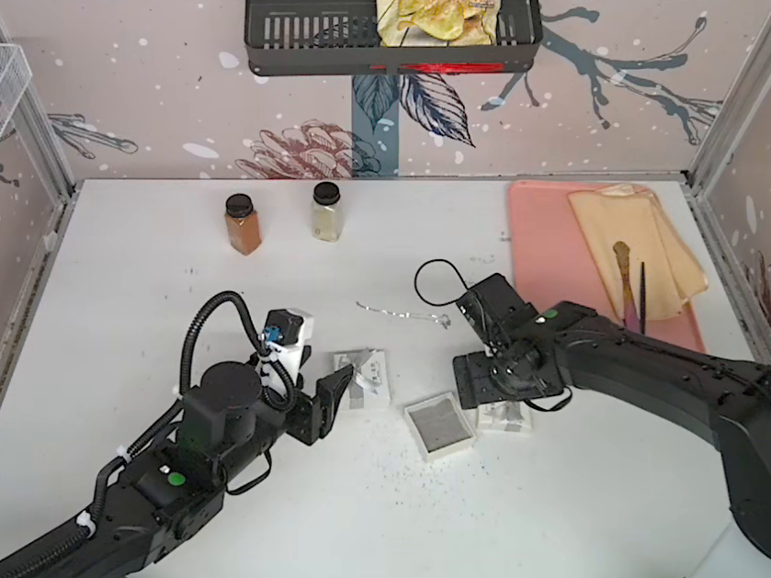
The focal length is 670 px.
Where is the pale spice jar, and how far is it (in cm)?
(326, 209), 108.5 cm
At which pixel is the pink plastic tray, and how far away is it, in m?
(558, 255), 1.108 m
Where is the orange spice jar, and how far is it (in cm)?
(243, 224), 106.7 cm
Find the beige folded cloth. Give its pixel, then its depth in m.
(615, 213), 1.163 m
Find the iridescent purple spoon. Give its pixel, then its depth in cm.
(621, 249), 111.2 cm
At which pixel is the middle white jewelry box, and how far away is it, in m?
(368, 389), 0.917 m
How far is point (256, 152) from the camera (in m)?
1.229
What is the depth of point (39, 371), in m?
1.017
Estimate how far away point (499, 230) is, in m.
1.158
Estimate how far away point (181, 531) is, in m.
0.591
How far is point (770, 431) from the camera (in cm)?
46.8
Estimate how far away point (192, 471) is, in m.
0.631
